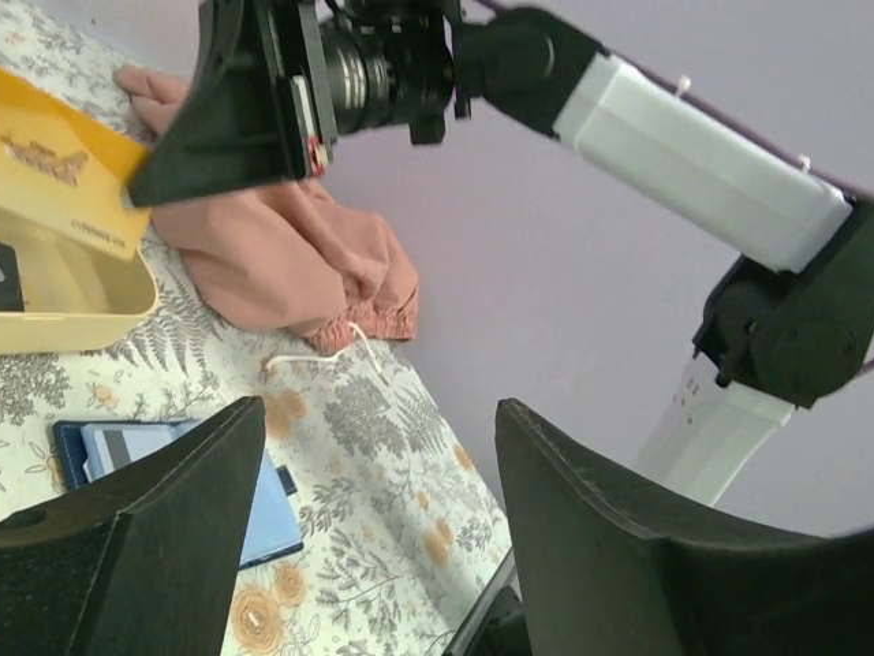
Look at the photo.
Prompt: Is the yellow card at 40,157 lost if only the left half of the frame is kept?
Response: no

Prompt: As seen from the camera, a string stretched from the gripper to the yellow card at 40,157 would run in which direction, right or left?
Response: left

